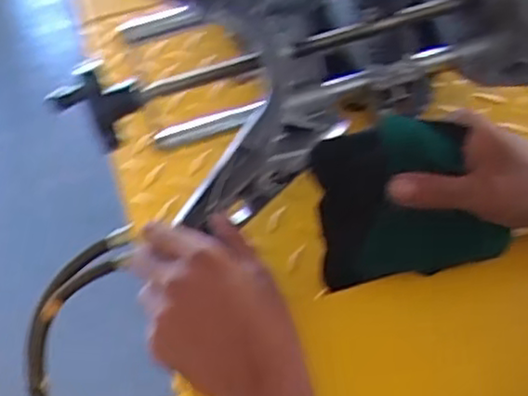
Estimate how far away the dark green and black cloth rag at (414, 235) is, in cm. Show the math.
Edge pixels: (323, 266), (511, 233)
Physical span ≈ 13.8 cm
Apparent span = √((511 − 323)² + (266 − 233)²) = 191 px
Focal length ≈ 700 px
Distance = focal length × physical span ÷ apparent span = 700 × 13.8 ÷ 191 = 50.6 cm
